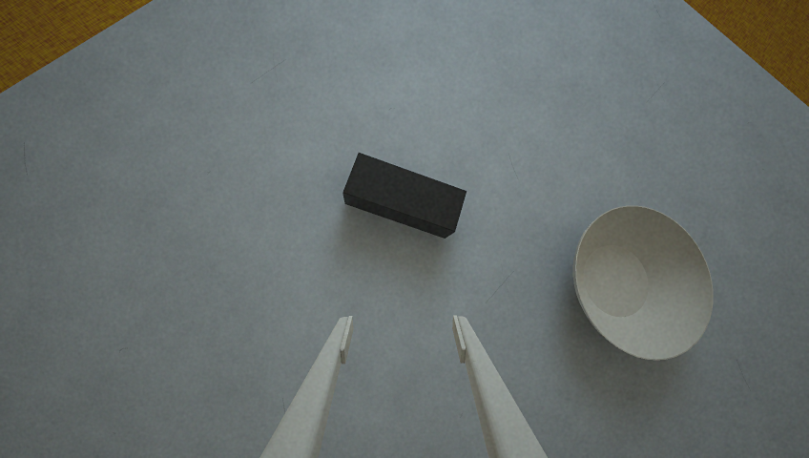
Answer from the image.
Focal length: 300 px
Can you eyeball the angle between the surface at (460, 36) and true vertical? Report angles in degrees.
90

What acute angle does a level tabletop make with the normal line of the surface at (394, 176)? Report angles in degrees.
90

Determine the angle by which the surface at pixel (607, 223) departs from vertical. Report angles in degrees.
45

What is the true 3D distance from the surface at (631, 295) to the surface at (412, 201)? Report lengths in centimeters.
27.8

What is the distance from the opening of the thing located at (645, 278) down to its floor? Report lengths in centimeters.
3.8

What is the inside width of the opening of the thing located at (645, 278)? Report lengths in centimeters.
15.6

